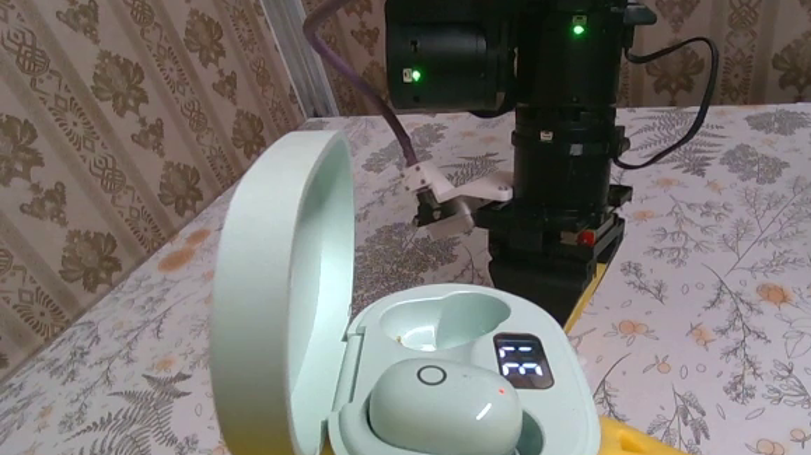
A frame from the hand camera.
Q: How long is the seated earbud at (437, 406) physically (centimeters)?
A: ~2.1 cm
Q: What is the distance between the camera and the small display at (524, 364) (centimeters)?
A: ~8.9 cm
Q: open gripper how much for the seated earbud at (437, 406) (centimeters)?
A: ~1.3 cm
